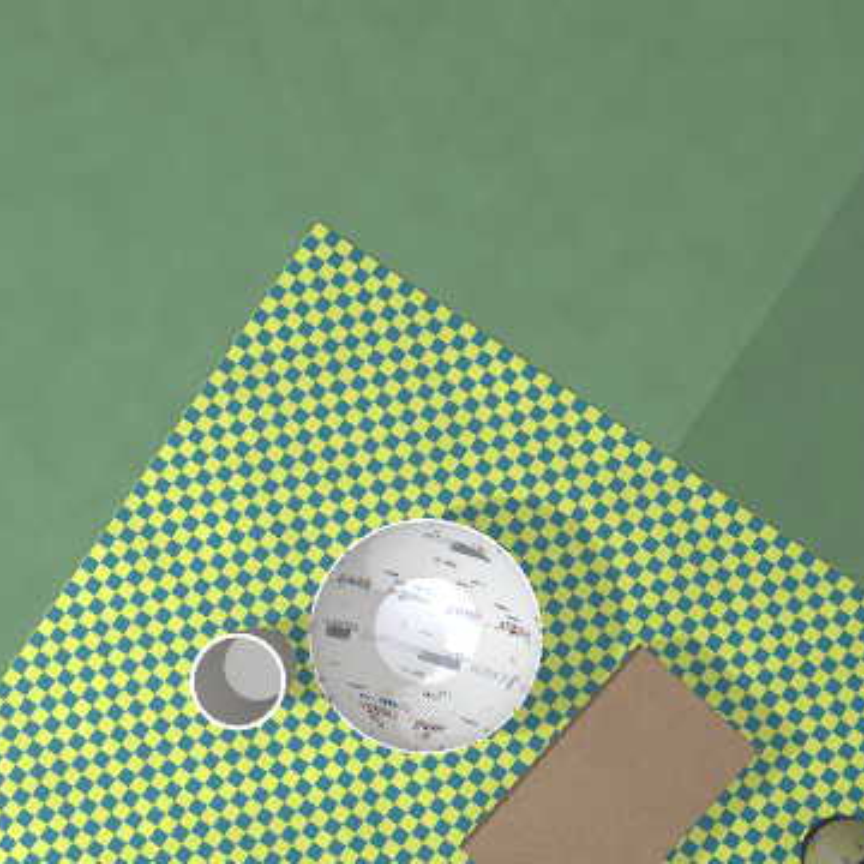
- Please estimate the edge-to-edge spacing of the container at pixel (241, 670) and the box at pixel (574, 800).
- approximately 0.156 metres
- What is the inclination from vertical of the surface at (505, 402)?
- approximately 90 degrees
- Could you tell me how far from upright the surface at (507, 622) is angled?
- approximately 49 degrees
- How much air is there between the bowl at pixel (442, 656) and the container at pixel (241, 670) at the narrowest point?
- approximately 0.013 metres
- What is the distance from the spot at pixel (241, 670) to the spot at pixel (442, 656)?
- approximately 0.139 metres
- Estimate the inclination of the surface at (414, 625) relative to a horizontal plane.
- approximately 0 degrees
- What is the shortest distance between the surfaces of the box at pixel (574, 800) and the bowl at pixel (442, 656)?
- approximately 0.041 metres
